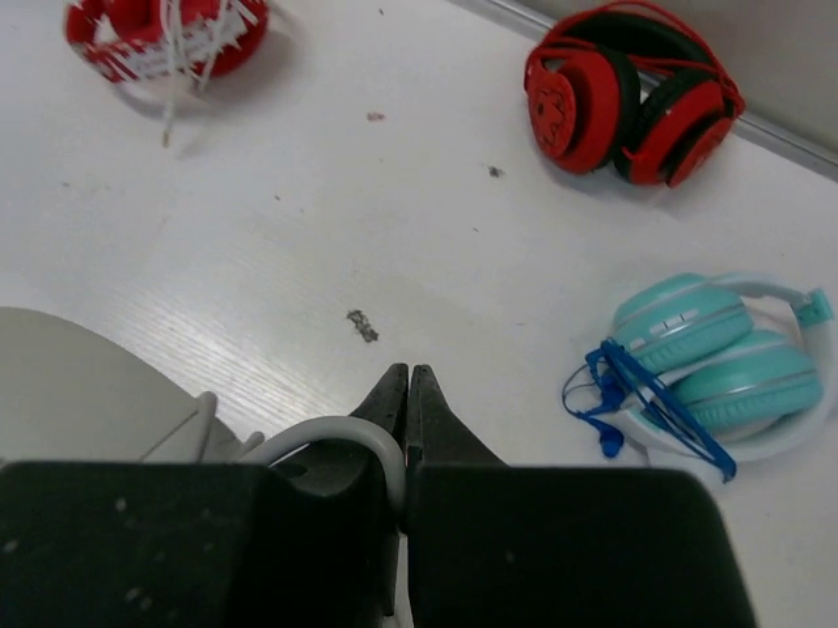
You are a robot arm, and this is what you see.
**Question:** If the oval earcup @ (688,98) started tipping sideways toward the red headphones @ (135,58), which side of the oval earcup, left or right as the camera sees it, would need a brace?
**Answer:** Left.

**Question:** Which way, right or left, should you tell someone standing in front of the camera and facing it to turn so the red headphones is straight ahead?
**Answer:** Right.

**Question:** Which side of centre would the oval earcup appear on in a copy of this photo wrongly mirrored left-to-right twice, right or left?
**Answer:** Right.

